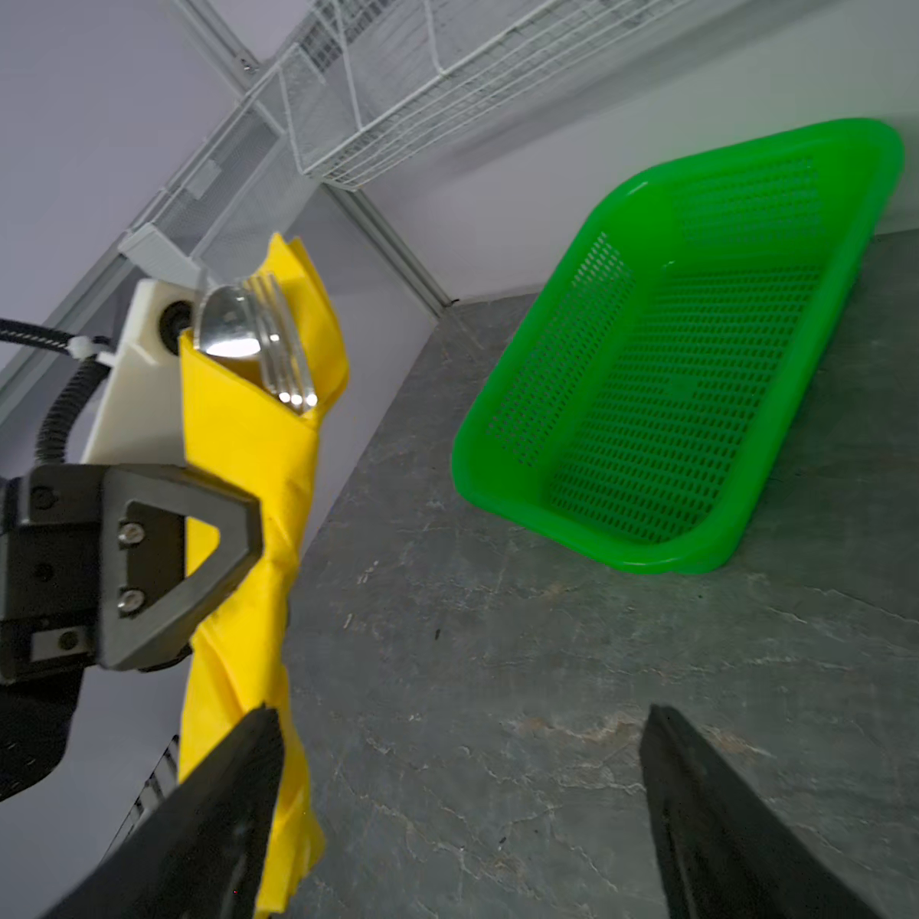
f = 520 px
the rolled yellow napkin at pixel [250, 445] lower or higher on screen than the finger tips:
higher
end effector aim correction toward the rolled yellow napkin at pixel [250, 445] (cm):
left by 6.4 / up by 1.5
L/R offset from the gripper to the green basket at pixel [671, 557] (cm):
right by 12.6
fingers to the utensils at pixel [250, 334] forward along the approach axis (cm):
10.2
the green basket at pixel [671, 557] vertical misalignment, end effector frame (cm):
down by 10.6
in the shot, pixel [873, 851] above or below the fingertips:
below
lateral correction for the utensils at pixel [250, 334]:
left
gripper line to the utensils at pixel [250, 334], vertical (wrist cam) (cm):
up by 4.2
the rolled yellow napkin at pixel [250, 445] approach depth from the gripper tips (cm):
8.2
